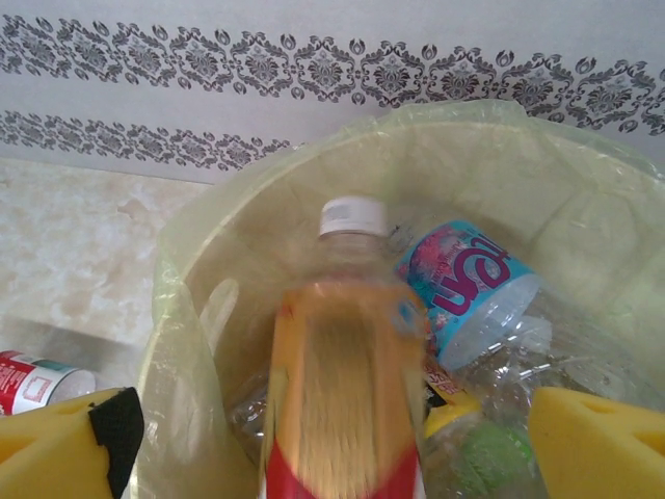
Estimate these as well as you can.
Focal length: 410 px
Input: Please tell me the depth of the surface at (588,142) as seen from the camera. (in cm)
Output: 19.4
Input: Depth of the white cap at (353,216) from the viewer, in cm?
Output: 21.5
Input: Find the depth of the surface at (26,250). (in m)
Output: 0.546
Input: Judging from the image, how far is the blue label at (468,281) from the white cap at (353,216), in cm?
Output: 6.6
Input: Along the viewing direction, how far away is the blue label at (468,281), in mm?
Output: 197
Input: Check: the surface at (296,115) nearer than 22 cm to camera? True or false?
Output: false
